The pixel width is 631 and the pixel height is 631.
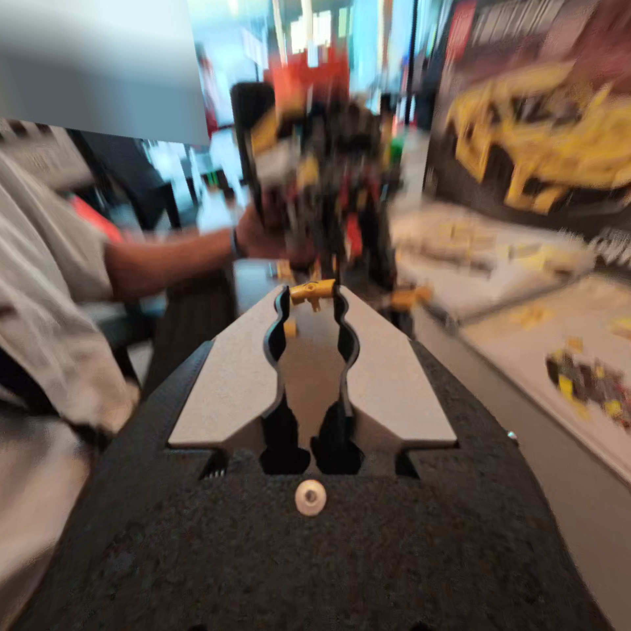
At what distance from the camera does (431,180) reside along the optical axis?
0.537 metres

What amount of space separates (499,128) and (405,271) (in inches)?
9.91

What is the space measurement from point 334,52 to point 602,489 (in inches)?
13.74

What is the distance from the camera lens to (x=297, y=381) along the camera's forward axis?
0.276m

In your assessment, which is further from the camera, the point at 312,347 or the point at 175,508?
the point at 312,347

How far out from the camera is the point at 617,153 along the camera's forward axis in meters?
0.285

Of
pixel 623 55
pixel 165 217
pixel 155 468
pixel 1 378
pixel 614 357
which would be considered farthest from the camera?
pixel 165 217

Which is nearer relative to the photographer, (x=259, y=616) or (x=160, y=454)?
(x=259, y=616)

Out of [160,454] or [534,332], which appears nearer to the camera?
[160,454]

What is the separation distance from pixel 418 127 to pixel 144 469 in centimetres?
177.8

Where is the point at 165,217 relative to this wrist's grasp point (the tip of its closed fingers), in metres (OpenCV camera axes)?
(-0.802, -0.510, 1.264)

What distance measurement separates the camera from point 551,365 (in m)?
0.242

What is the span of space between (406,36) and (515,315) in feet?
16.852

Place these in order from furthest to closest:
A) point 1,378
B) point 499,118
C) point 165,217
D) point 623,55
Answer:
point 165,217, point 499,118, point 623,55, point 1,378

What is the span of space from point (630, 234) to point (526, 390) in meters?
0.239

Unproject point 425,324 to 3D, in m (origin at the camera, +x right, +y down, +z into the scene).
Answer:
(0.127, 0.010, 0.306)

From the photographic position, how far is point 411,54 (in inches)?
86.67

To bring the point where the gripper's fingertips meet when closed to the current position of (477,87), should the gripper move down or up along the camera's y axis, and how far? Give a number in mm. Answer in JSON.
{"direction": "up", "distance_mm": 325}

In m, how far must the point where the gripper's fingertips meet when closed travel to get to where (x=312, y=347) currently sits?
0.163

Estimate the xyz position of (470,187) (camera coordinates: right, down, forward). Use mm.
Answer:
(269, -223, 460)

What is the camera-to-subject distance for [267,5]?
381.2 cm

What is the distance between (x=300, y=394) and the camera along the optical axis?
0.264 m

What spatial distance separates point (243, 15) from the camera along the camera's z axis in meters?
3.809

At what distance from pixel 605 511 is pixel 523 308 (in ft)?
0.622

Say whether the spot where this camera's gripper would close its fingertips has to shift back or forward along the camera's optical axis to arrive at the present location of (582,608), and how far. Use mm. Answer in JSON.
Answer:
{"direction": "back", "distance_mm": 112}

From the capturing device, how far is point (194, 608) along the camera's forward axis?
3.8 centimetres

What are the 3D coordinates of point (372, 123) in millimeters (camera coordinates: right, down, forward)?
(40, -137, 188)
